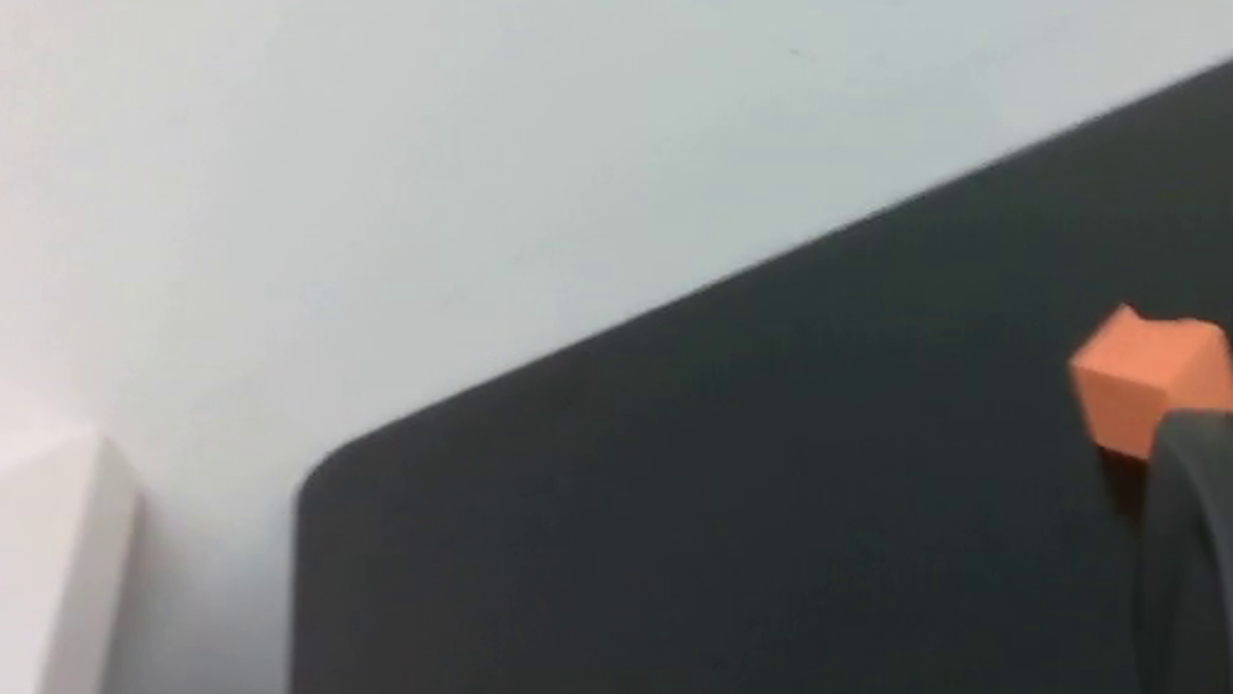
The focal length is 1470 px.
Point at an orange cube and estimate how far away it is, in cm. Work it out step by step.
Position in the image: (1158, 377)
Endpoints: (1082, 409), (1225, 336)
Apparent span = √((1225 − 1082)² + (409 − 336)²) = 161 px
Real span ≈ 5.8 cm
Distance from the camera = focal length × real span ÷ apparent span = 1470 × 5.8 ÷ 161 = 53.0 cm
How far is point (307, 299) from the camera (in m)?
0.745
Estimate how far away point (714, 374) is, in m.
0.700
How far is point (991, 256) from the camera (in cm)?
71.1
